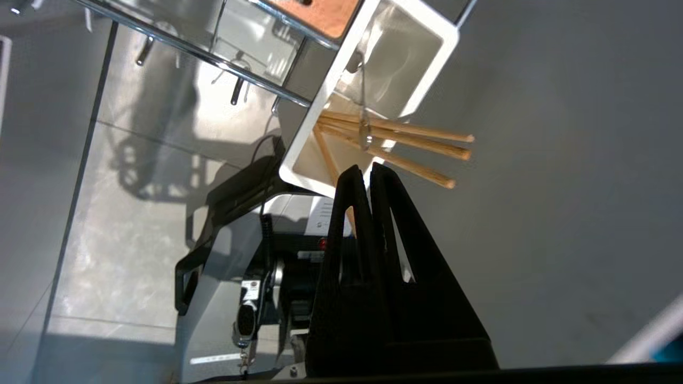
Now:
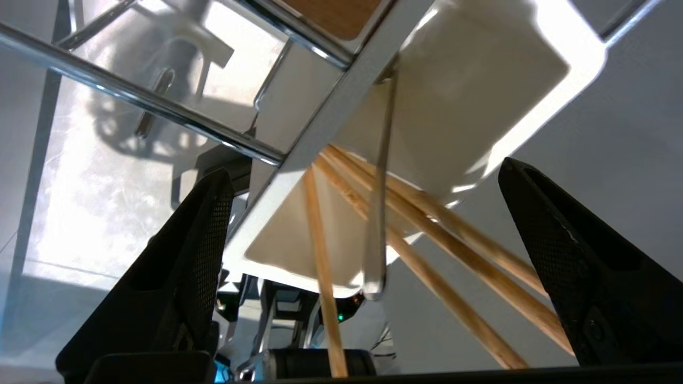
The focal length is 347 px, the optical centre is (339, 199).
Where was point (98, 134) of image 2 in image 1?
[121, 184]
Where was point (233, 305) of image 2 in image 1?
[253, 324]
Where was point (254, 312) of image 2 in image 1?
[271, 345]
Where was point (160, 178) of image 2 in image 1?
[175, 218]
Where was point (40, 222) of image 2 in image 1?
[67, 275]
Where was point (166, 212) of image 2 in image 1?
[181, 250]
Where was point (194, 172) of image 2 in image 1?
[205, 208]
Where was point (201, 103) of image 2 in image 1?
[208, 146]
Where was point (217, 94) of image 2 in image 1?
[221, 136]
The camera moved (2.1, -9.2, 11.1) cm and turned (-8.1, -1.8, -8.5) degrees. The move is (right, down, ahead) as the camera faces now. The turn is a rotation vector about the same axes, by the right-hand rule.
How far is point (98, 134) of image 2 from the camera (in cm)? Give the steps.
Same point in image 1: (121, 184)
Lens distortion: small
With the camera's turn undone = (121, 184) rotated by (8.1, 1.8, 8.5) degrees = (139, 103)
Shift in x = 139 - 98 = 41 px
Pixels from centre = 139 - 339 = -200 px
Depth = (focal length × move right - pixels from centre × move ahead) / shift = (347 × 2.1 - (-200) × 11.1) / 41 = (728.7 - (-2220)) / 41 = 2948.7 / 41 = 71.9 cm
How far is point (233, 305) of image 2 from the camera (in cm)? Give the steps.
Same point in image 1: (253, 324)
Lens distortion: small
With the camera's turn undone = (253, 324) rotated by (8.1, 1.8, 8.5) degrees = (254, 258)
Shift in y = 258 - 305 = -47 px
Pixels from centre = 258 - 199 = 59 px
Depth = (focal length × move down - pixels from centre × move ahead) / shift = (347 × (-9.2) - 59 × 11.1) / (-47) = (-3192.4 - 654.9) / (-47) = -3847.3 / (-47) = 81.9 cm
